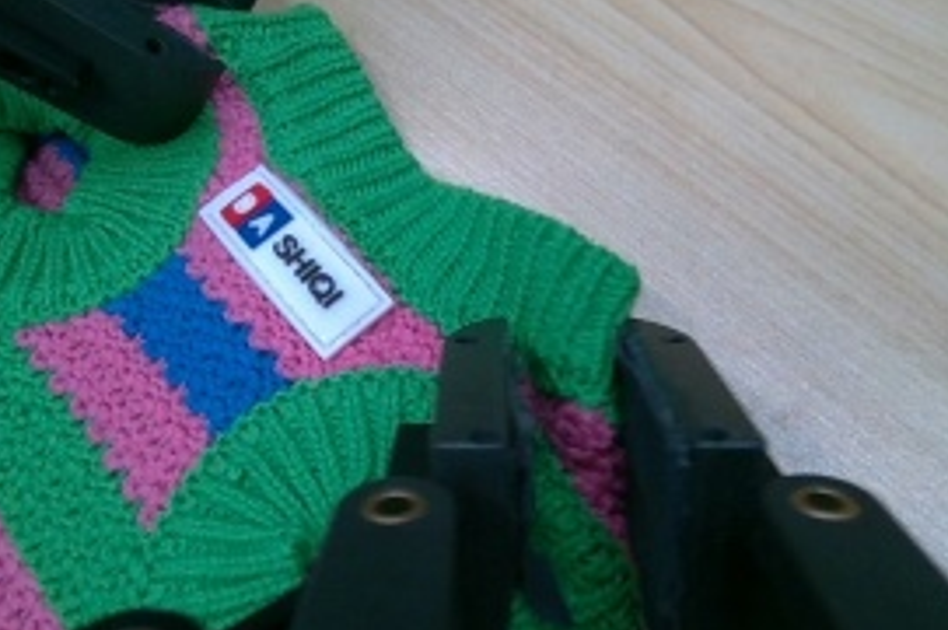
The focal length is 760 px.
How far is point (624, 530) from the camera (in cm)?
8.8
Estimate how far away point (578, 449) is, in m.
0.091
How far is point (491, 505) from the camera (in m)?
0.071
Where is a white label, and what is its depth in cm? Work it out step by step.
Location: (274, 236)
Opposite edges: (263, 286), (326, 231)
Span in pixels = sqrt((326 - 263)^2 + (286 - 231)^2) = 84 px
True span ≈ 1.2 cm
Distance = focal length * true span / span in pixels = 760 * 1.2 / 84 = 10.9 cm
